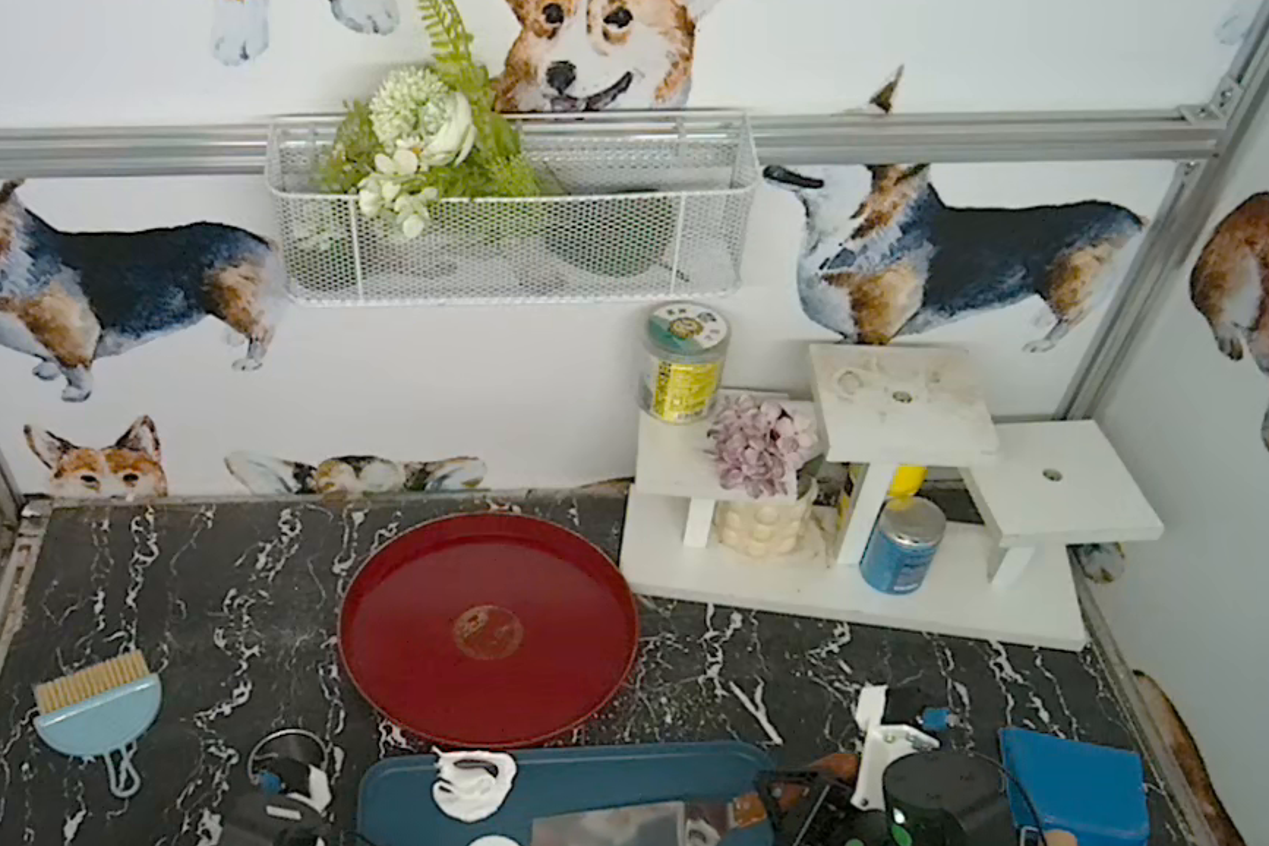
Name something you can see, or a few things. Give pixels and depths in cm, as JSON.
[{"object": "purple flower pot", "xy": [767, 453], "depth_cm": 96.7}, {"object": "artificial green white plant", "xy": [422, 133], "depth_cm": 80.7}, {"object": "blue bottle yellow cap", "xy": [902, 545], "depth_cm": 108.0}, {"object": "white tiered shelf stand", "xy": [895, 493], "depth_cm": 108.9}, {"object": "yellow green can", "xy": [684, 346], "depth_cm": 102.5}, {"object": "round red tray", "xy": [488, 628], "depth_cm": 111.9}]
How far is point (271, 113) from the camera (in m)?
0.901
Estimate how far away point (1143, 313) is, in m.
1.075
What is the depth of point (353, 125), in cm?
86.6
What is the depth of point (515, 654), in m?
1.095
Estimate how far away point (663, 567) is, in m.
1.161
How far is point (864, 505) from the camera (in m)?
1.082
